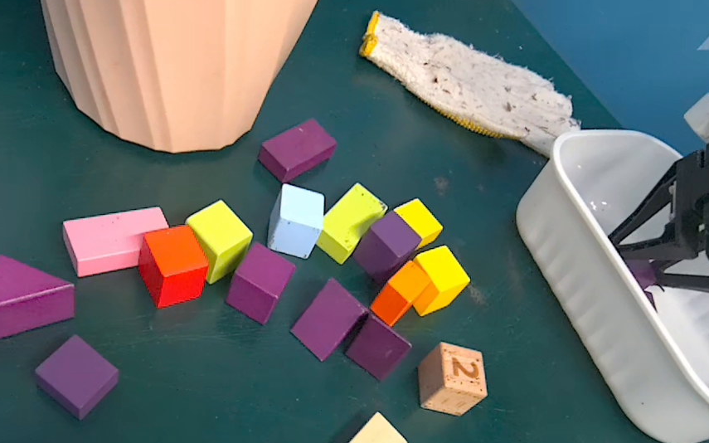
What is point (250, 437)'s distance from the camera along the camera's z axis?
0.288 meters

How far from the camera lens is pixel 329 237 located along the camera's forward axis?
15.39 inches

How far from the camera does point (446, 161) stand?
1.701 feet

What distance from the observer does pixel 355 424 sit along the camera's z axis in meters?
0.321

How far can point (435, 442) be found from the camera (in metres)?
0.337

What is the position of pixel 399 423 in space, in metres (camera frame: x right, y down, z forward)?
(0.027, 0.117, 0.334)

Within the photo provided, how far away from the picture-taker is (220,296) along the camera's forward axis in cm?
33.6

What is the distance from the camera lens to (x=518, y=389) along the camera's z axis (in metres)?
0.393

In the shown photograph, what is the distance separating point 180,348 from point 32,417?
3.37 inches

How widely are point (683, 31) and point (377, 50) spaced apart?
13.22 inches

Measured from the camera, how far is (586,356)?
0.442 metres

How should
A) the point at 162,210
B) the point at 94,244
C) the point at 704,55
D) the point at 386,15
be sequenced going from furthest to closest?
the point at 704,55 > the point at 386,15 > the point at 162,210 > the point at 94,244

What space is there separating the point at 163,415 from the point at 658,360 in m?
0.319

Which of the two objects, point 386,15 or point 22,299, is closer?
point 22,299

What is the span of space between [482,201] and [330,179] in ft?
0.459

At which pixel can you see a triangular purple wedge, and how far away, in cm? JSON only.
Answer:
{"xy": [12, 302], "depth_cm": 25.3}

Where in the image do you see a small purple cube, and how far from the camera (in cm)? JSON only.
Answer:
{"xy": [77, 375], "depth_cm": 25.4}

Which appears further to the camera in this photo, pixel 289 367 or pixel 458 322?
pixel 458 322

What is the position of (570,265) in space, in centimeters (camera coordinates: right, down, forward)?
(15.7, 3.6, 44.6)
